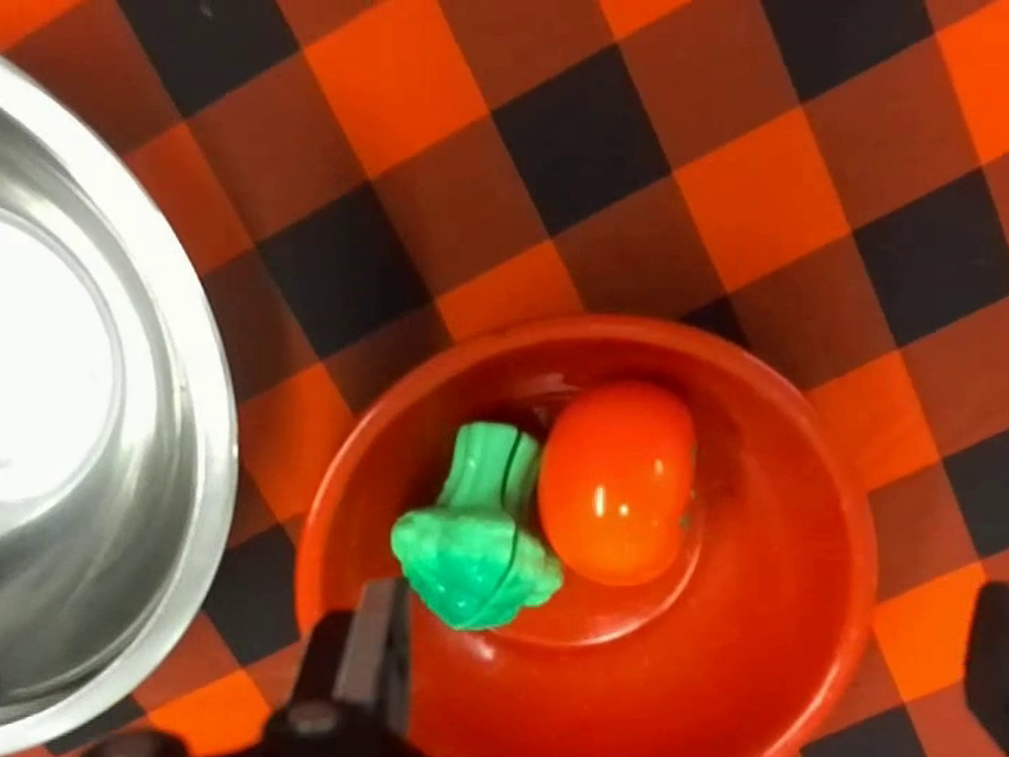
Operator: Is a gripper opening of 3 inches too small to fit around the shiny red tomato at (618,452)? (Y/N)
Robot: N
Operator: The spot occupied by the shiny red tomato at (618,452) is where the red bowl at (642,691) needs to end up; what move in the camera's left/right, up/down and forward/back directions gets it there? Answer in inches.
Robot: 0.6 to the left, then 3.0 up, then 2.4 back
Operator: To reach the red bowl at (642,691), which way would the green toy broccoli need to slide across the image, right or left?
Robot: right
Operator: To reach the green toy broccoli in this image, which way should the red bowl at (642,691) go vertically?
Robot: up
